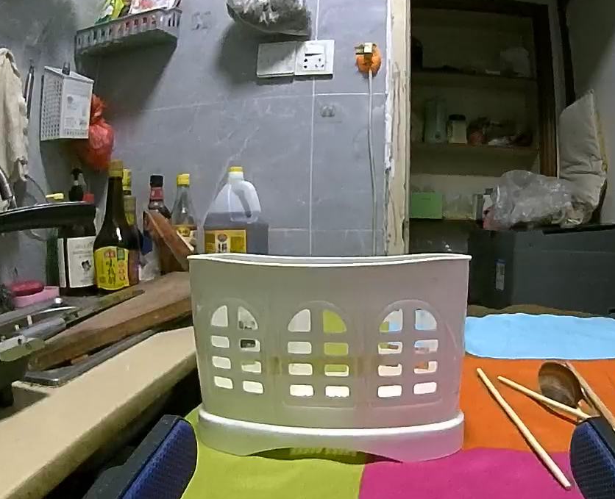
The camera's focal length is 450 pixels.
**Question:** If I'm looking through this camera, how far away is the spot at column 342, row 118? Reply in plain English.
**Answer:** Looks like 0.947 m.

**Question:** For my depth test, please say which of the spot at column 486, row 11 and the spot at column 307, row 444 is the farther object. Reply in plain English.
**Answer:** The spot at column 486, row 11 is the more distant one.

**Question:** Say which is more distant from the camera: the spot at column 6, row 383 or the spot at column 132, row 98. Reply in plain English.
**Answer:** The more distant is the spot at column 132, row 98.

**Question:** Next, the distance between the spot at column 6, row 383 and the spot at column 342, row 118. Reply in plain English.
**Answer:** approx 0.817 m

**Question:** The spot at column 572, row 278 — depth? Reply in plain English.
**Answer:** Roughly 1.212 m from the viewpoint.

**Question:** Say the depth of the spot at column 482, row 36. Reply in plain English.
**Answer:** Somewhere near 2.072 m.

**Question:** Please compute the straight-line distance between the spot at column 307, row 444 and the spot at column 482, row 36. Reply in plain English.
**Answer:** Close to 2.381 m.

